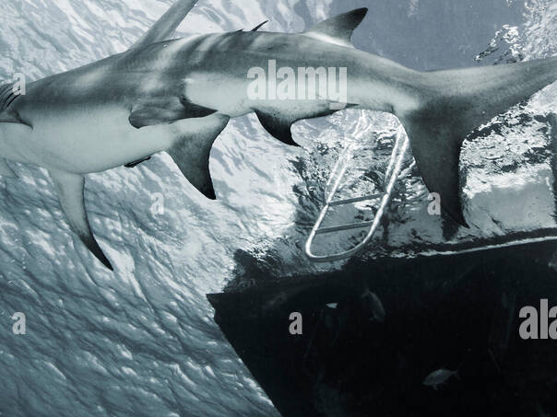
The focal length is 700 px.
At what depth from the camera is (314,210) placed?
10617 mm

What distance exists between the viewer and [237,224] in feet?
39.5

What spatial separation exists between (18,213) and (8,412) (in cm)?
1363

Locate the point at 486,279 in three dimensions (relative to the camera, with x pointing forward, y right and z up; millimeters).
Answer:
(7550, 2219, -740)

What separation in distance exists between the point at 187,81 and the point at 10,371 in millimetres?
21743

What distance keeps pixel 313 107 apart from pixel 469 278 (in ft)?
16.9

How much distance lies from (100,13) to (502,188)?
6331mm

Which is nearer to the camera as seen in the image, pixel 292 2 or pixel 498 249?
pixel 498 249

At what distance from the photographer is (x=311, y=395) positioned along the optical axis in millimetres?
8764

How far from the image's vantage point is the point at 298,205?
10898mm

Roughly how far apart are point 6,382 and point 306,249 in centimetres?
1813

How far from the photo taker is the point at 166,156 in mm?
11217

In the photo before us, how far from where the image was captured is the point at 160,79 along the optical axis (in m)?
3.67

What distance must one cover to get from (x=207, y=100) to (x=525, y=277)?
507cm

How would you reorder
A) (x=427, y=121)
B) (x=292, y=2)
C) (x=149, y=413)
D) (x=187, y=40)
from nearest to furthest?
(x=427, y=121)
(x=187, y=40)
(x=292, y=2)
(x=149, y=413)

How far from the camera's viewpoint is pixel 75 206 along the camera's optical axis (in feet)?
17.7

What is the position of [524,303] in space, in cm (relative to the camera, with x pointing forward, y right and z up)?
(754, 261, -99)

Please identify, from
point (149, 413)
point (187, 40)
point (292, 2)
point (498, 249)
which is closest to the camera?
point (187, 40)

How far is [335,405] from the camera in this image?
8722 millimetres

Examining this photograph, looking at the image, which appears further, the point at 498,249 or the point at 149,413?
the point at 149,413

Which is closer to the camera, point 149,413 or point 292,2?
point 292,2

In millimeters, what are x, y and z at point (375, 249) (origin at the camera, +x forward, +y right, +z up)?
(8006, 1104, -452)

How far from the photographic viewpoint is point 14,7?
10.9 meters
